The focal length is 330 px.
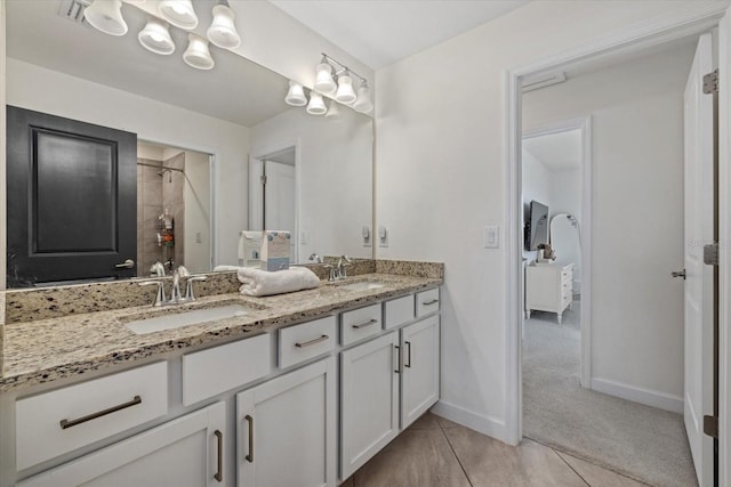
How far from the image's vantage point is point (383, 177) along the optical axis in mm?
2324

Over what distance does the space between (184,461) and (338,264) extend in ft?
4.39

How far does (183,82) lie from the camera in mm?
1449

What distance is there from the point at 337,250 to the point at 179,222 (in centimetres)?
99

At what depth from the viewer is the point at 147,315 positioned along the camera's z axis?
1.18 meters

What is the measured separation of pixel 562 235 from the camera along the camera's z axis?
20.6ft

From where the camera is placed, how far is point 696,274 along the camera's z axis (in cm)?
149

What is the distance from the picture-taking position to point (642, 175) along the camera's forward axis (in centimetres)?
224

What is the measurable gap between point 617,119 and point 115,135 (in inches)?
116

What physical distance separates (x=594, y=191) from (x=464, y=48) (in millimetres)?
1406

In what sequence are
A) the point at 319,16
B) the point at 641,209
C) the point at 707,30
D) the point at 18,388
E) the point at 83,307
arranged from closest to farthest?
the point at 18,388 → the point at 83,307 → the point at 707,30 → the point at 319,16 → the point at 641,209

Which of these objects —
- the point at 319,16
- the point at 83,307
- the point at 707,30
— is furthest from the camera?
the point at 319,16

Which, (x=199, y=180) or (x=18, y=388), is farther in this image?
(x=199, y=180)

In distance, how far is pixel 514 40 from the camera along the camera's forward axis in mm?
1777

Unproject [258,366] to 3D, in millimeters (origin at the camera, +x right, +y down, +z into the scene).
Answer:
(-340, 393, 1062)

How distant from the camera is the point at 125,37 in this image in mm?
1271

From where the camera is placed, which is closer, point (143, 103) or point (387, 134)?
point (143, 103)

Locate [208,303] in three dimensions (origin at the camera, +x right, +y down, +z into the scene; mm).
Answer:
(-634, 244, 1345)

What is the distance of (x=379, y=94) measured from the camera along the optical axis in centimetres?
235

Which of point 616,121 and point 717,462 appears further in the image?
point 616,121

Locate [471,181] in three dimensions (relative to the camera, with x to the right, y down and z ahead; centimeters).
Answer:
(61, -35, 192)

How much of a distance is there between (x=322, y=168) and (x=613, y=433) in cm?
228

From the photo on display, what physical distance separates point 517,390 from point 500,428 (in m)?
0.23
